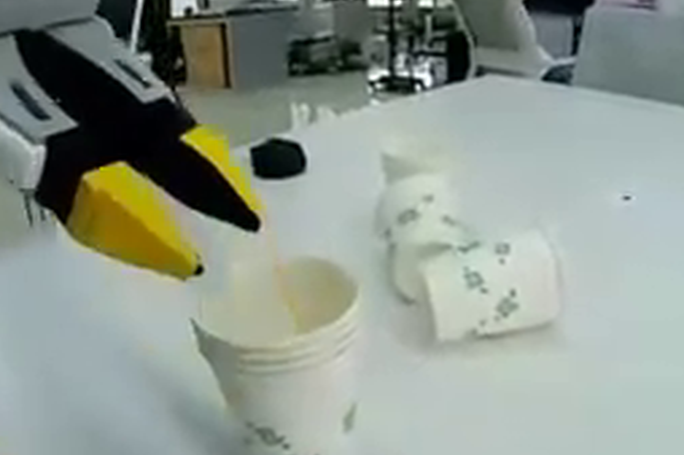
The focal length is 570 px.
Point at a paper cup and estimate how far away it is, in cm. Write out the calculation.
Pixel: (488, 289)
Edges: (425, 301), (558, 275)
Apparent size = sqrt((558 - 425)^2 + (301 - 275)^2) = 136 px
True size ≈ 8.3 cm
Distance from the camera = focal length * true size / apparent size = 570 * 8.3 / 136 = 34.8 cm
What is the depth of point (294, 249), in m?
0.493
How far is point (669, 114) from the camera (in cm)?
99.1
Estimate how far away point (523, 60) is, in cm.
224.8
